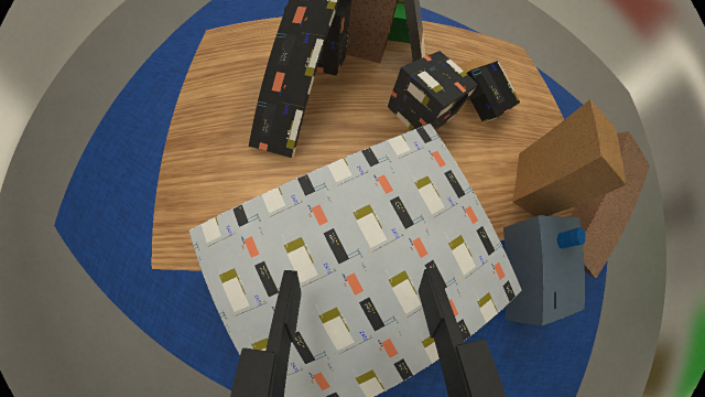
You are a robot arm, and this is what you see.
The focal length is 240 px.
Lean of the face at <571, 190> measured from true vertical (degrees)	0 degrees
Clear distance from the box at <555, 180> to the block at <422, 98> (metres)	0.113 metres
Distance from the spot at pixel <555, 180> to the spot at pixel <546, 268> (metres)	0.091 metres
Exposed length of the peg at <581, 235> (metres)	0.029 metres
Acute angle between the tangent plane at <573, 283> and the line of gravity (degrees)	90 degrees
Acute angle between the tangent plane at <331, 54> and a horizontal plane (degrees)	90 degrees
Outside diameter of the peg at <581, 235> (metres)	0.018 metres
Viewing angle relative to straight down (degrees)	18 degrees
